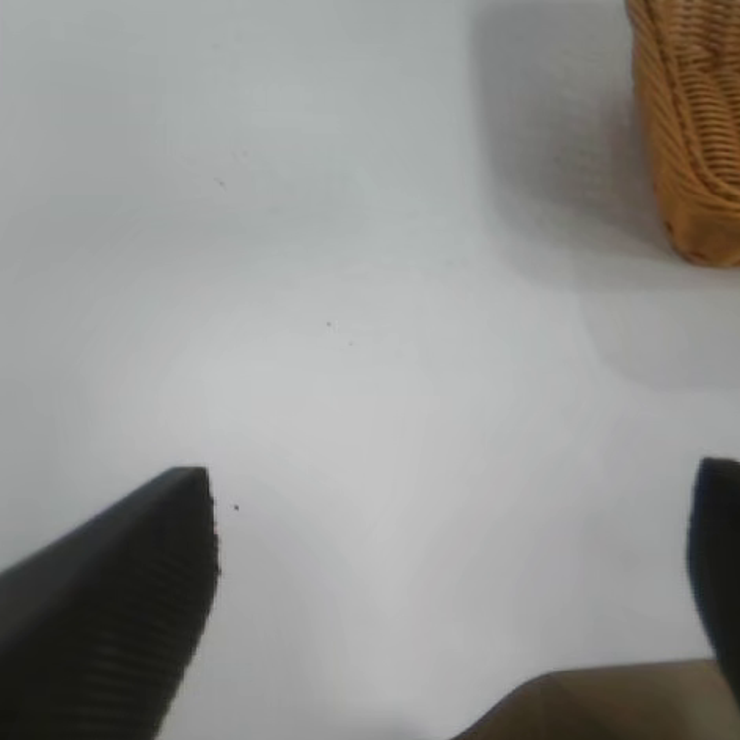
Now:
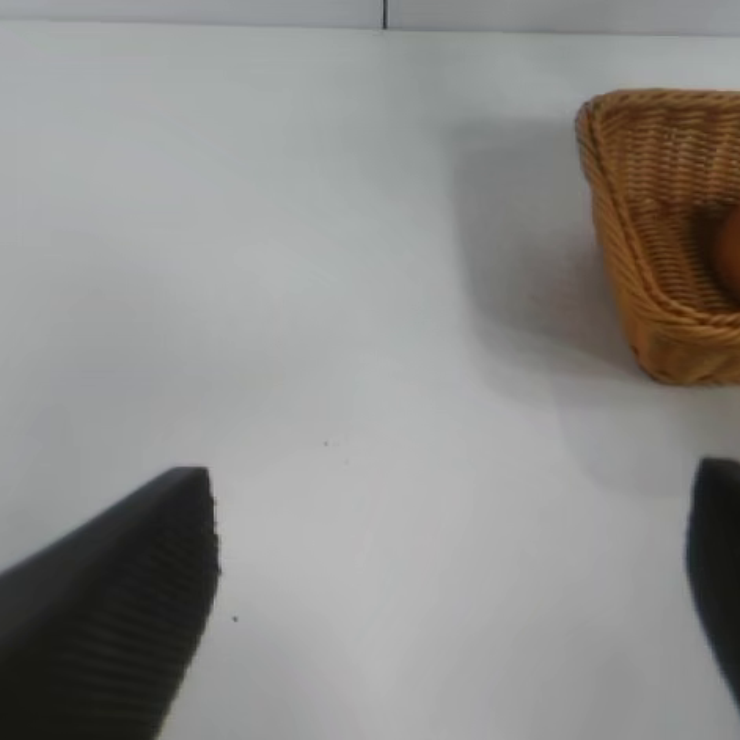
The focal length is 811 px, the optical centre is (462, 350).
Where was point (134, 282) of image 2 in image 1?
[114, 129]
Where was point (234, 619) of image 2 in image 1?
[238, 509]
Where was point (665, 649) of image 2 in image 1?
[679, 550]
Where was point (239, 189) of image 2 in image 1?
[229, 19]
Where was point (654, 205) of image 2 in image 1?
[702, 53]
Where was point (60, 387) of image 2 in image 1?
[38, 250]
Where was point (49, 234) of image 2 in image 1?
[16, 69]
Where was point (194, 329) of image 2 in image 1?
[182, 187]
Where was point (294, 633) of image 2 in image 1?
[297, 524]
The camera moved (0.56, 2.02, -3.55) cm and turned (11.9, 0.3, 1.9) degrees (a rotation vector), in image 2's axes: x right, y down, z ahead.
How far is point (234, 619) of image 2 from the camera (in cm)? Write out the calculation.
In image 1: (238, 509)
Lens distortion: small
With the camera's turn undone = (238, 509) rotated by (-11.9, -0.3, -1.9) degrees = (227, 703)
Disparity in y = 703 − 619 = 84 px
Pixels from centre = 703 − 350 = 353 px
Depth = (focal length × move down − pixels from centre × move ahead) / disparity = (811 × 2.02 − 353 × (-3.55)) / 84 = (1638.22 − (-1253.15)) / 84 = 2891.37 / 84 = 34.4 cm
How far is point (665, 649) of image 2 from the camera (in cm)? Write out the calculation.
In image 1: (679, 550)
Lens distortion: small
With the camera's turn undone = (679, 550) rotated by (-11.9, -0.3, -1.9) degrees = (701, 733)
Disparity in y = 733 − 649 = 84 px
Pixels from centre = 733 − 350 = 383 px
Depth = (focal length × move down − pixels from centre × move ahead) / disparity = (811 × 2.02 − 383 × (-3.55)) / 84 = (1638.22 − (-1359.65)) / 84 = 2997.87 / 84 = 35.7 cm
